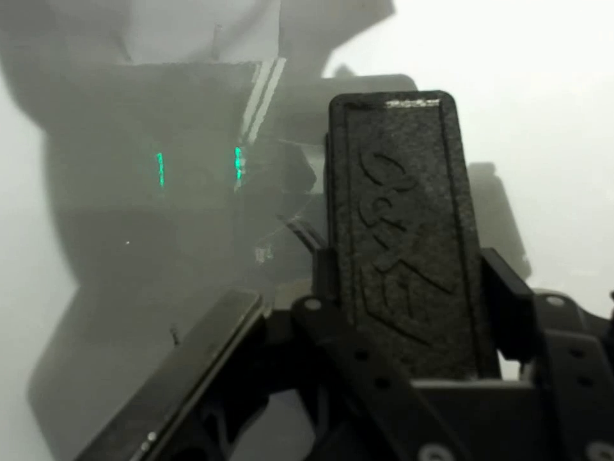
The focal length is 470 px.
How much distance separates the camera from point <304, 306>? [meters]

0.122 m

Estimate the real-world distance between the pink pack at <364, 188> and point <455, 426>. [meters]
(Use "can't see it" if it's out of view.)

can't see it

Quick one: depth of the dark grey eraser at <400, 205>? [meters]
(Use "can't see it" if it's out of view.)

0.167 m

